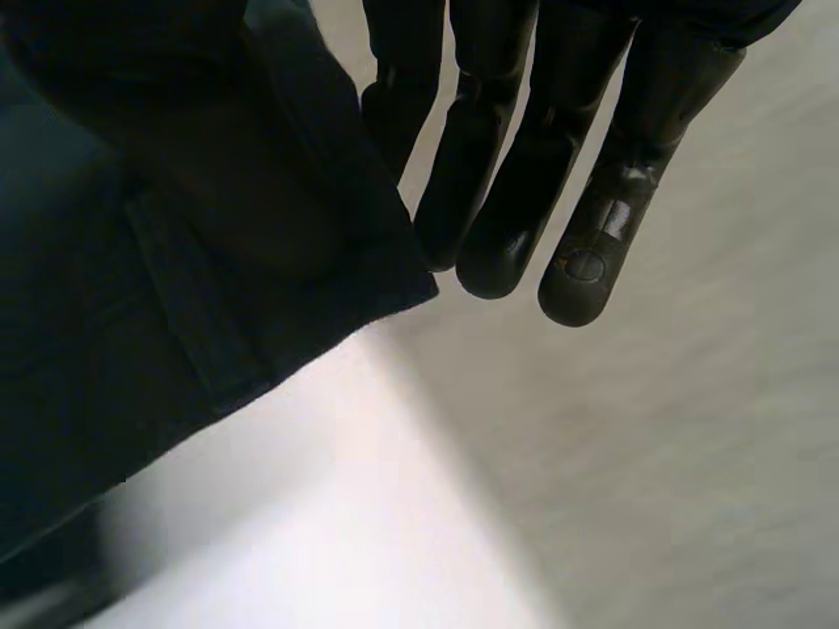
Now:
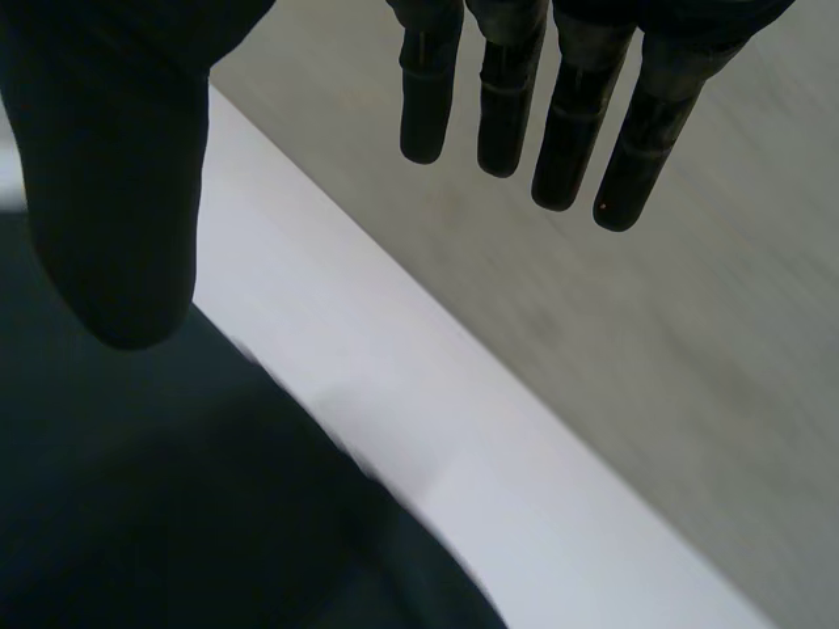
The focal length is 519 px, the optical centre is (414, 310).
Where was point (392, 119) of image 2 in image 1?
[366, 76]
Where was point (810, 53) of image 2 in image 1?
[751, 122]
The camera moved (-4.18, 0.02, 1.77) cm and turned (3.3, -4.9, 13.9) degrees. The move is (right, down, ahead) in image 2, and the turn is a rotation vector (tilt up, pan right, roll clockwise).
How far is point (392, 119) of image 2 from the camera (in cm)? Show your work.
Match in image 1: (366, 76)
Lens distortion: small
Without the rotation = (366, 76) rotated by (-3.3, 4.9, -13.9) degrees = (361, 125)
Shift in x = 361 - 392 = -31 px
Pixels from centre = 361 - 414 = -53 px
Depth = (focal length × move right - pixels from centre × move ahead) / shift = (519 × (-4.18) - (-53) × 1.77) / (-31) = (-2169.42 - (-93.81)) / (-31) = -2075.61 / (-31) = 67.0 cm
